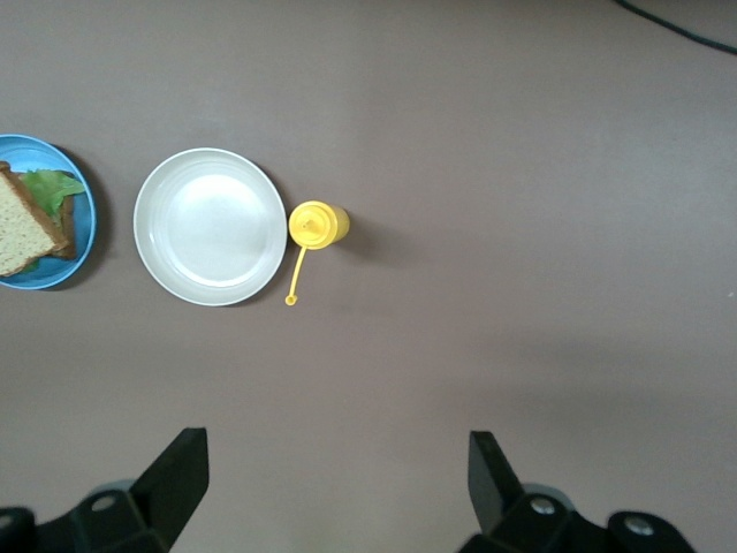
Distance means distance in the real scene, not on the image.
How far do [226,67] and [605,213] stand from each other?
507mm

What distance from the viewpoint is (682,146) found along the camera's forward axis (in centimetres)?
53.3

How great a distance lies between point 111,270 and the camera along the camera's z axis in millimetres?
601

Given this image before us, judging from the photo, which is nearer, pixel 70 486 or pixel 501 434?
pixel 501 434

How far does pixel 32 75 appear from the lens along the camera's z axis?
1.877 feet

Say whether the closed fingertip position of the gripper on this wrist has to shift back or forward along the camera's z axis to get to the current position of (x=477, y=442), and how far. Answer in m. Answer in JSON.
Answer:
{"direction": "back", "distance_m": 0.027}

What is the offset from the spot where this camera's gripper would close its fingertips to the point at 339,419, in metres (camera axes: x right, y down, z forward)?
(-0.033, 0.134, 0.446)

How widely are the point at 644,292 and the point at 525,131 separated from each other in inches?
9.92

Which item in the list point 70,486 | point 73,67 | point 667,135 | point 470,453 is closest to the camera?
point 470,453

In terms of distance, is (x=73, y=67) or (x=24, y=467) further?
(x=24, y=467)

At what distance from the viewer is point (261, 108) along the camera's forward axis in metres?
0.559

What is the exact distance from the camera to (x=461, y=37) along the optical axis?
532mm

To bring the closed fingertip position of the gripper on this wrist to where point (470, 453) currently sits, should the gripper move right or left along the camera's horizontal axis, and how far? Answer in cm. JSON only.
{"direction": "right", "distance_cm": 4.3}

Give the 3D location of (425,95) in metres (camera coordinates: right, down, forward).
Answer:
(0.066, -0.224, 0.543)

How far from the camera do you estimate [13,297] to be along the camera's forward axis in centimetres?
61.6

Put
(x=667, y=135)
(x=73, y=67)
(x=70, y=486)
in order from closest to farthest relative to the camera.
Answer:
(x=667, y=135) < (x=73, y=67) < (x=70, y=486)

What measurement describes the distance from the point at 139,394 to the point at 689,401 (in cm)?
74.2

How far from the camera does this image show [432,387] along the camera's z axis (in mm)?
595

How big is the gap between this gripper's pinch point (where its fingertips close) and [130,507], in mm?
74

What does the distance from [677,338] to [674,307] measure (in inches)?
1.63

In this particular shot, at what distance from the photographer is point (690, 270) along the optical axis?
55.2 cm

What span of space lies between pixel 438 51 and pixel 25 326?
2.190 feet

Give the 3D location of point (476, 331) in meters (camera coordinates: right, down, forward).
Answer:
(0.136, 0.069, 0.579)

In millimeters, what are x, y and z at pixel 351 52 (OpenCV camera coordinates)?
(-24, -276, 542)

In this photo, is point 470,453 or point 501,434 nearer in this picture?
point 470,453

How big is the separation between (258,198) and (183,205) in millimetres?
101

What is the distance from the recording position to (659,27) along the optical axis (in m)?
0.518
